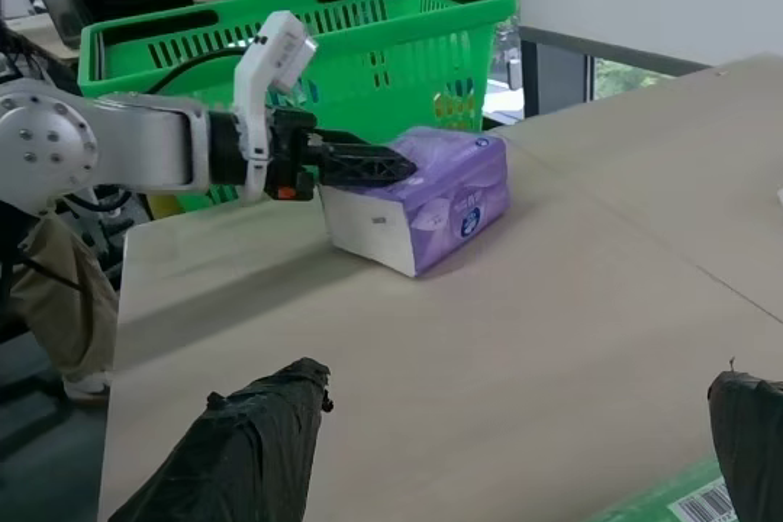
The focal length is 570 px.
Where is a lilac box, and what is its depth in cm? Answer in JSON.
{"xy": [408, 224], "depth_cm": 39.0}
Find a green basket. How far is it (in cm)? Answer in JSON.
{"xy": [398, 64], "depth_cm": 57.2}
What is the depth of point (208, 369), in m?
0.374
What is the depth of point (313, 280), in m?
0.438
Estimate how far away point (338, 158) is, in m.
0.391
